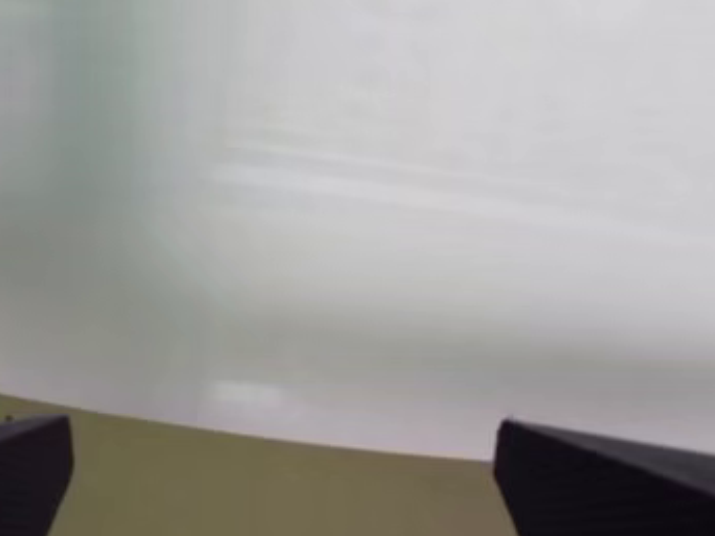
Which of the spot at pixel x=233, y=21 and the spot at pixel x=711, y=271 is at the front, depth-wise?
spot at pixel x=233, y=21
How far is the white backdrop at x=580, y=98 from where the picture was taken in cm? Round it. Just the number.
49
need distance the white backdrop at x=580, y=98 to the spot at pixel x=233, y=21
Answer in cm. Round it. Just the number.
25
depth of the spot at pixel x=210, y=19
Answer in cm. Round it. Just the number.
44
